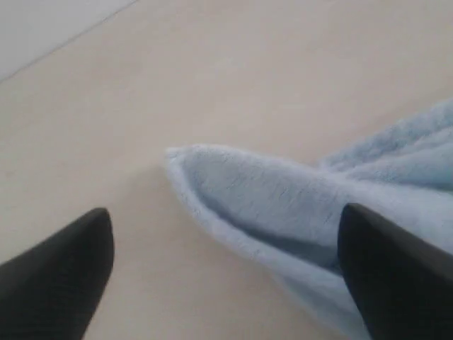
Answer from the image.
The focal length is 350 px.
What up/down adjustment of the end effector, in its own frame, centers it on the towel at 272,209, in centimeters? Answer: down 4
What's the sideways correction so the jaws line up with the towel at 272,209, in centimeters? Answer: right 3
